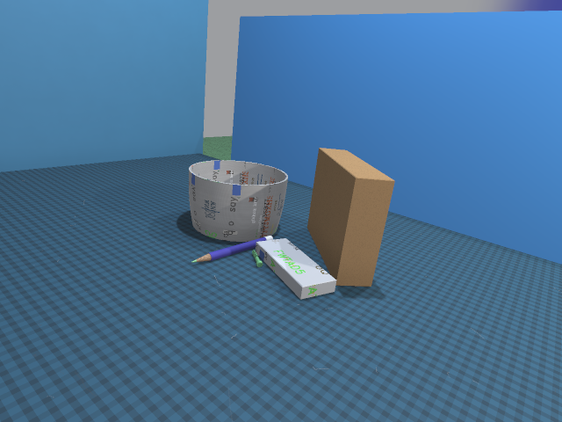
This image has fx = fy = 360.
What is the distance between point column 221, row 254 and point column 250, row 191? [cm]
around 9 cm
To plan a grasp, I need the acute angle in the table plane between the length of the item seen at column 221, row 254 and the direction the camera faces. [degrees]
around 43 degrees
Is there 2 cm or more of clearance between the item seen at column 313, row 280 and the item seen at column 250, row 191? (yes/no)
yes
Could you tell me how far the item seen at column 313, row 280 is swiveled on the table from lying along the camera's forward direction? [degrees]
around 31 degrees
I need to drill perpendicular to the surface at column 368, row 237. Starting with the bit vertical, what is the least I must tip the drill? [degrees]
around 90 degrees
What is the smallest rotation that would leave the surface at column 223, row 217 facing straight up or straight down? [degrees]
around 84 degrees
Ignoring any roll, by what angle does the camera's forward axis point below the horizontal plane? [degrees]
around 19 degrees
